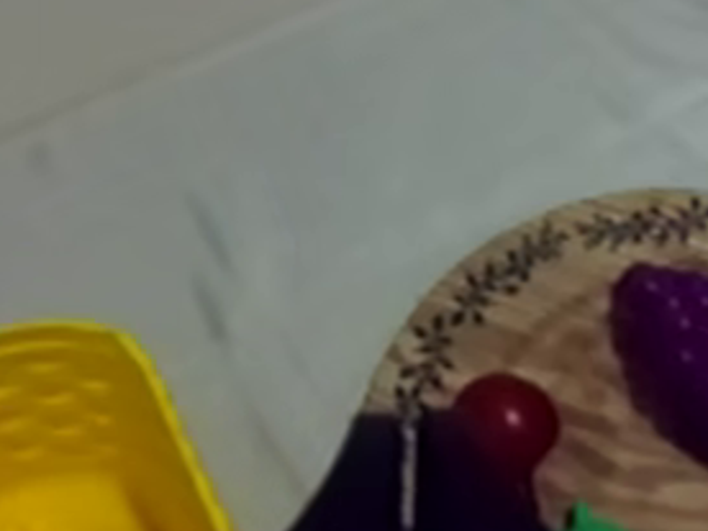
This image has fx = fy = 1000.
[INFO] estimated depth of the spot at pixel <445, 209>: 0.55 meters
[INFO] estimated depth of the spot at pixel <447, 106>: 0.60 meters
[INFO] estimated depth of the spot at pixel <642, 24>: 0.63 meters
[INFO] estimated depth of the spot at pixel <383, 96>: 0.61 meters
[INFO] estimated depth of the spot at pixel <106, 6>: 0.59 meters
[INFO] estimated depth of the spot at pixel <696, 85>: 0.59 meters
